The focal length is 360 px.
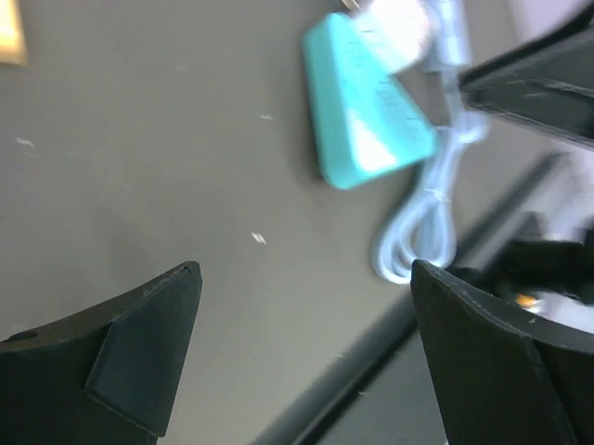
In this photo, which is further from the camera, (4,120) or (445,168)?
(445,168)

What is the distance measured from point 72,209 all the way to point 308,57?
0.202 m

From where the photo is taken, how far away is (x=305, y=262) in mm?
280

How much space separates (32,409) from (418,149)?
0.312 metres

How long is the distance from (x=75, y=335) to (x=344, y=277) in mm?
242

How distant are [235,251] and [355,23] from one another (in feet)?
0.650

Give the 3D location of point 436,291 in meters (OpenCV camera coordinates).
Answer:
(0.044, 0.022, 0.118)

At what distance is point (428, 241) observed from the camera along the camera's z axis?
33.0 cm

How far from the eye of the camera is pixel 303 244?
0.918 ft

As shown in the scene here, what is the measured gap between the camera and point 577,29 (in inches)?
9.96

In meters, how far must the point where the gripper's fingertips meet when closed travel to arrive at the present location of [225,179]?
0.122

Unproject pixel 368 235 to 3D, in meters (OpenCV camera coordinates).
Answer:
(0.058, 0.011, 0.320)

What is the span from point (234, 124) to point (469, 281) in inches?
11.94

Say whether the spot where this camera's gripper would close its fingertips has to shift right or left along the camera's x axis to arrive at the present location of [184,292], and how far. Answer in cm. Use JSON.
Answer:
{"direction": "left", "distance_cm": 4.3}

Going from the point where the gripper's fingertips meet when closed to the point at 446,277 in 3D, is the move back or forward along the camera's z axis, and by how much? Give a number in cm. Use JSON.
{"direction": "back", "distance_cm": 3.0}

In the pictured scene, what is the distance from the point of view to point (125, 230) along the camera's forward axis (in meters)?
0.209

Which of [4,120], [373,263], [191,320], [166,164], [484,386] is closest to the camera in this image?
[484,386]

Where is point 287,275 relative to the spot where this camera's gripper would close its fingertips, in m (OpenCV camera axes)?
(-0.012, 0.020, 0.120)

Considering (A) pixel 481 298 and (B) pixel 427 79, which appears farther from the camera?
(B) pixel 427 79

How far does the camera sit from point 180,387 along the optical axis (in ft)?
0.717

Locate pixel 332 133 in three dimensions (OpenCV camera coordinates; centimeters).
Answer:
(2.3, -6.6, 26.5)

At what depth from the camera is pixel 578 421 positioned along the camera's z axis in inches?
2.37

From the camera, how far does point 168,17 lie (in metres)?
0.234

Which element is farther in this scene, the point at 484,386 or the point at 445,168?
the point at 445,168

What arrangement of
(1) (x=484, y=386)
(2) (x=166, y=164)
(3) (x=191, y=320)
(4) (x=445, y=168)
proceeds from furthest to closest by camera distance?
(4) (x=445, y=168), (2) (x=166, y=164), (3) (x=191, y=320), (1) (x=484, y=386)

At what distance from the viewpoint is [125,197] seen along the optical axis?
0.210m

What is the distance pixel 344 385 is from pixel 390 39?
0.279m
